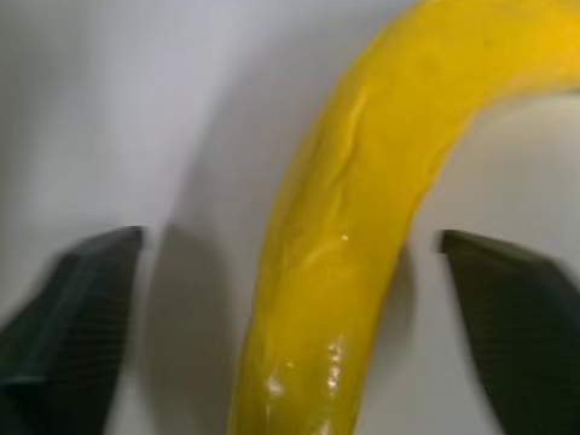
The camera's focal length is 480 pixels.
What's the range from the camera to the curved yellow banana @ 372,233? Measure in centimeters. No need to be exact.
8cm

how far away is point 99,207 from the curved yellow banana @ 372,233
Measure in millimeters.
63mm

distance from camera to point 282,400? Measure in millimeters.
73mm

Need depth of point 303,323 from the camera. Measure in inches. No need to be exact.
3in

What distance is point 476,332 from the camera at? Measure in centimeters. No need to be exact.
9cm

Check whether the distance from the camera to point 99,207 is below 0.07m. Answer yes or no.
no

